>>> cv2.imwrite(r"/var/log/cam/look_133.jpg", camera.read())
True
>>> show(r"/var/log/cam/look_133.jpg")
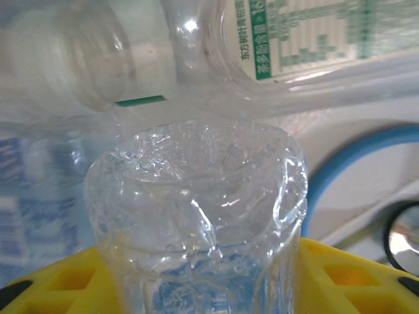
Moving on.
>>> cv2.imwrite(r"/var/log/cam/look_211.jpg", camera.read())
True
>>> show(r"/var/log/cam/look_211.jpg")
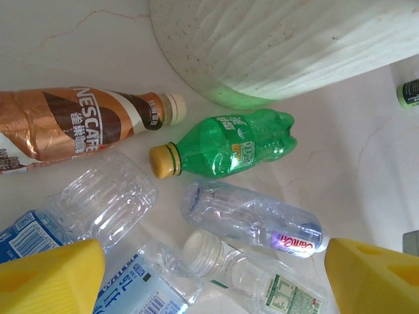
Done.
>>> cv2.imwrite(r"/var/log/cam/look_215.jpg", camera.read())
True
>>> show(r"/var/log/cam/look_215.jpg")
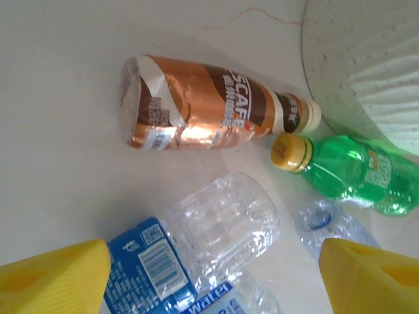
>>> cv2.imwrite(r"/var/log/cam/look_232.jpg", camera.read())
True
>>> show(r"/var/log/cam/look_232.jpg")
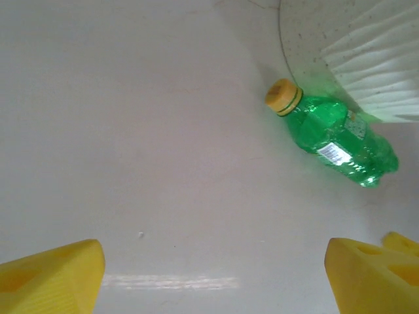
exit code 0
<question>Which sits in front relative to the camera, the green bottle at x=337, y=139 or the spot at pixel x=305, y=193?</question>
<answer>When the green bottle at x=337, y=139 and the spot at pixel x=305, y=193 are compared by distance to the camera, the closer is the green bottle at x=337, y=139.</answer>
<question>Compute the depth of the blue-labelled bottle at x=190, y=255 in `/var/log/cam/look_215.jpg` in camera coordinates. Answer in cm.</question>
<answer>The distance from the camera to the blue-labelled bottle at x=190, y=255 in `/var/log/cam/look_215.jpg` is 15.5 centimetres.</answer>
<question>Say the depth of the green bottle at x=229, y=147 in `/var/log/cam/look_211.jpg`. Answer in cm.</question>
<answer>Looking through the camera, the green bottle at x=229, y=147 in `/var/log/cam/look_211.jpg` is about 23.7 centimetres away.</answer>
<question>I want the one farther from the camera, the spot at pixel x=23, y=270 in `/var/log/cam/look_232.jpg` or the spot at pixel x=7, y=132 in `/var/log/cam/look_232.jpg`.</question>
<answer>Comparing the spot at pixel x=23, y=270 in `/var/log/cam/look_232.jpg` with the spot at pixel x=7, y=132 in `/var/log/cam/look_232.jpg`, the object at greater depth is the spot at pixel x=7, y=132 in `/var/log/cam/look_232.jpg`.</answer>
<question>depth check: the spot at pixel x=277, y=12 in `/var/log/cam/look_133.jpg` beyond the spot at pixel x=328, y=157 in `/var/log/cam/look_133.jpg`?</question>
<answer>No</answer>
